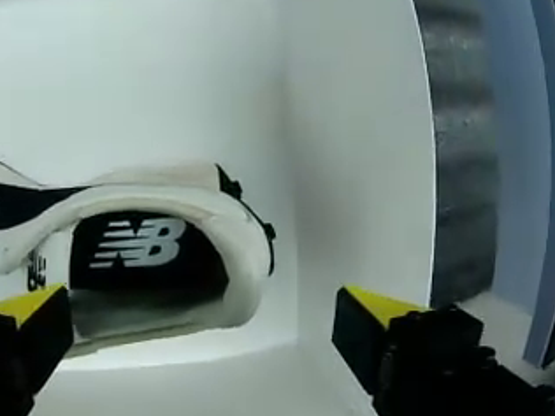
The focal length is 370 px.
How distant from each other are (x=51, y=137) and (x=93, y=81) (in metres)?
0.048

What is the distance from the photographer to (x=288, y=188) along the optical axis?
0.871ft

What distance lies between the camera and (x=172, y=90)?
23.0cm

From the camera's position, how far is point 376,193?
171mm

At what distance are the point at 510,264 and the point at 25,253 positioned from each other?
46.0cm

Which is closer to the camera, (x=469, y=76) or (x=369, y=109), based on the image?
(x=369, y=109)

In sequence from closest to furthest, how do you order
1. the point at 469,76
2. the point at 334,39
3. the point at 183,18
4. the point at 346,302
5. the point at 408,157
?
the point at 346,302 → the point at 408,157 → the point at 334,39 → the point at 183,18 → the point at 469,76

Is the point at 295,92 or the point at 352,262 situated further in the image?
the point at 295,92

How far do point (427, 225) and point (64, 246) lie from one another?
0.149 meters

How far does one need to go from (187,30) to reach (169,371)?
24.9 cm

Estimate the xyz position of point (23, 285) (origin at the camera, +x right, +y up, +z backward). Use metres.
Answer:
(-0.106, -0.038, -0.130)

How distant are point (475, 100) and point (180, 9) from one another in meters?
0.288

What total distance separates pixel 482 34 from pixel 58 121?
1.329 feet

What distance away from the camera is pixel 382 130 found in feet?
0.521

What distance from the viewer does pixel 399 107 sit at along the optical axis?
0.473 ft

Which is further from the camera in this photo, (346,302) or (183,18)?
(183,18)

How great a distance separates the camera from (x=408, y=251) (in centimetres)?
15.3

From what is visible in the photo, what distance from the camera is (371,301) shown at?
10.2 cm

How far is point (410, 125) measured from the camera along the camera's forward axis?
141mm

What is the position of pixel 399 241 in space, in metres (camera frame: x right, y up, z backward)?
(0.054, -0.016, -0.158)

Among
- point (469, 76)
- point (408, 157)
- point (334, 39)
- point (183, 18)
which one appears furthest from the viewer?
point (469, 76)

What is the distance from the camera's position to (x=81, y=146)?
21.7 centimetres

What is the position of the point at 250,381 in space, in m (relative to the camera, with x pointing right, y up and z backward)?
(-0.014, -0.124, -0.243)
